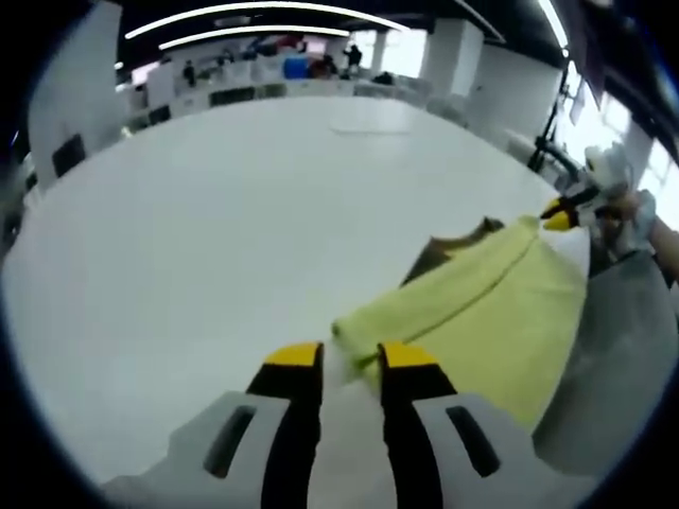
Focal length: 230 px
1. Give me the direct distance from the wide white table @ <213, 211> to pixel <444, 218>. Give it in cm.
28.7 cm
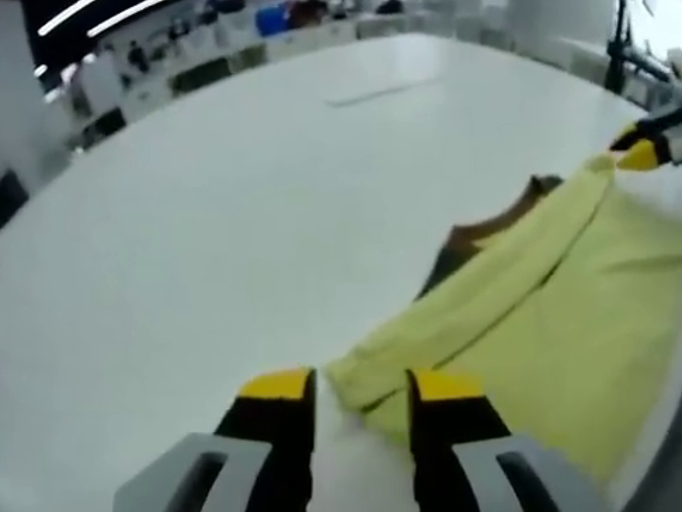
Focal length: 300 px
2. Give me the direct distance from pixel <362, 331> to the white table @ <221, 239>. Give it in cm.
16.4 cm
